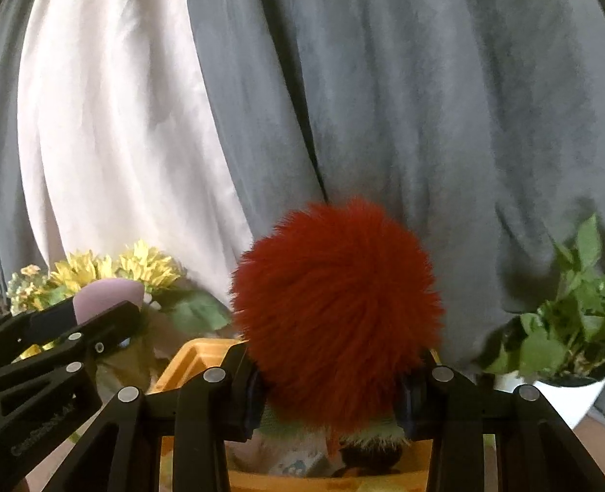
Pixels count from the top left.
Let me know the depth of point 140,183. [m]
0.374 m

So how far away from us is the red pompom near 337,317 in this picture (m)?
0.082 m

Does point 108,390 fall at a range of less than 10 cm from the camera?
no

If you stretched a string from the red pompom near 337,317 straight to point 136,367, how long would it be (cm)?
35.4 cm

